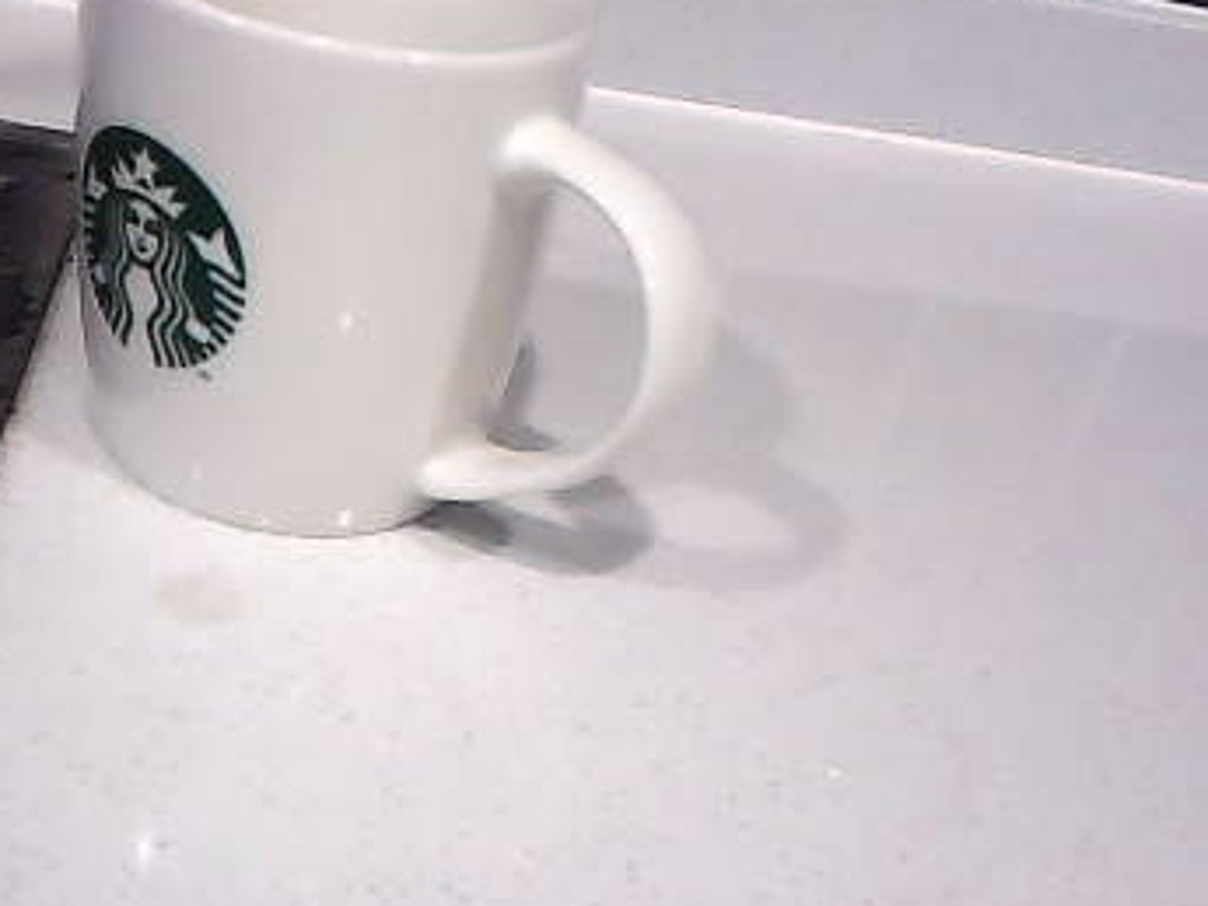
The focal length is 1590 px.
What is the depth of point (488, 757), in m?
0.252
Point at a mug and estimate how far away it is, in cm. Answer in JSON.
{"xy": [334, 92], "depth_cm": 23.6}
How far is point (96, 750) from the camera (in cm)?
23.7
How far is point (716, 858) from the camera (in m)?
0.242
